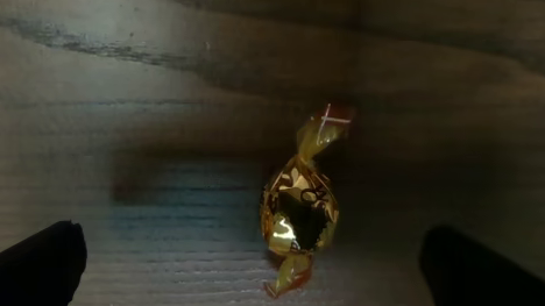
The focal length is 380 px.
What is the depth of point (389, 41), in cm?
10.2
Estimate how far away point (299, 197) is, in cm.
10.0
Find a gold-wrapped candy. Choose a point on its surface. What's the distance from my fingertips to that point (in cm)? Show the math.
Where the fingertips would meet: pixel (257, 225), depth ~ 9.9 cm
Gold-wrapped candy: pixel (298, 201), depth ~ 10.0 cm
Ahead = object depth - fingertip depth = 10.0 - 9.9 = 0.1 cm
Right of the fingertips ~ 1.1 cm
Down from the fingertips ~ -0.6 cm
Distance = sqrt(ahead**2 + right**2 + down**2) = sqrt(0.1**2 + 1.1**2 + (-0.6)**2) = 1.3 cm
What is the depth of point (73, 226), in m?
0.092
